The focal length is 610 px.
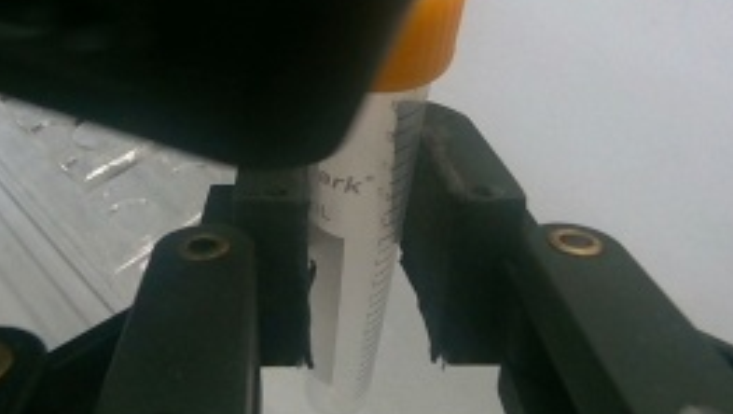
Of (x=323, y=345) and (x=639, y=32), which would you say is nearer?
(x=323, y=345)

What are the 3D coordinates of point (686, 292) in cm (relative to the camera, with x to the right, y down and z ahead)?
(11.1, 2.9, 22.5)

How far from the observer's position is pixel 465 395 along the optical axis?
0.634 feet

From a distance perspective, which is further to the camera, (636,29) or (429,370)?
(636,29)

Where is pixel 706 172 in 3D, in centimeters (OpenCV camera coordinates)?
(14.1, -1.5, 26.7)

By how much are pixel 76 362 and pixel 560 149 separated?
9.33 inches

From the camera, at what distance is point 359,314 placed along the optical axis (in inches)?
4.16

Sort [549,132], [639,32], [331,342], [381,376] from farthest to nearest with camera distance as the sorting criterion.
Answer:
[639,32], [549,132], [381,376], [331,342]

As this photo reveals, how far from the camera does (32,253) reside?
21.1cm

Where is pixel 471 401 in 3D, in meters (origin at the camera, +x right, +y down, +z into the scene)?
(0.031, 0.058, 0.192)

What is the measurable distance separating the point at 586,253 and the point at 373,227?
3.0 centimetres

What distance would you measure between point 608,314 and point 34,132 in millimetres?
255

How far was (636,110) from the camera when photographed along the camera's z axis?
0.954 ft

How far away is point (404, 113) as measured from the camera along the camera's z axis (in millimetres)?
77

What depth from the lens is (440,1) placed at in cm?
6.5

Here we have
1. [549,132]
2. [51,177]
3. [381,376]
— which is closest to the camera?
[381,376]

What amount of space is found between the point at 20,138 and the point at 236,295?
23.0 cm

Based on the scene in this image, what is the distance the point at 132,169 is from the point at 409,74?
198mm

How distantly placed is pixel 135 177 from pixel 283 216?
18.3cm

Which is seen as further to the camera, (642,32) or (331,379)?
(642,32)

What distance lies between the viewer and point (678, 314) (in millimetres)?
65

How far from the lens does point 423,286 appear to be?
0.296ft

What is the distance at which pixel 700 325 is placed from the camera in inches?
8.55
